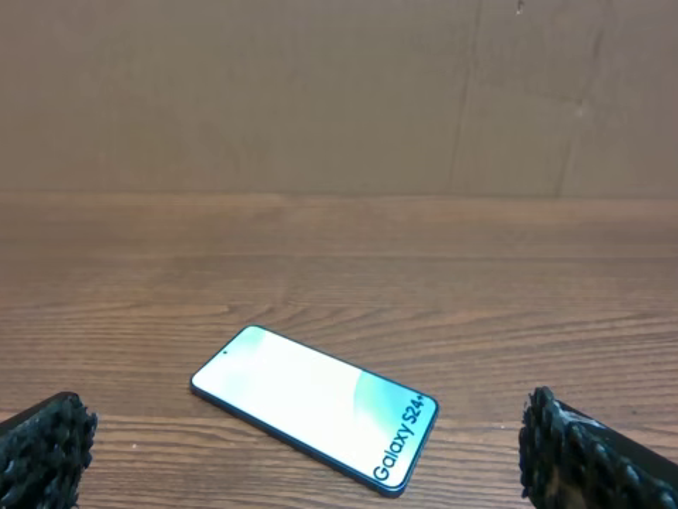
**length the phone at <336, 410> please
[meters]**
0.157 meters.

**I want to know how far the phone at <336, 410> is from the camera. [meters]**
0.296 meters.

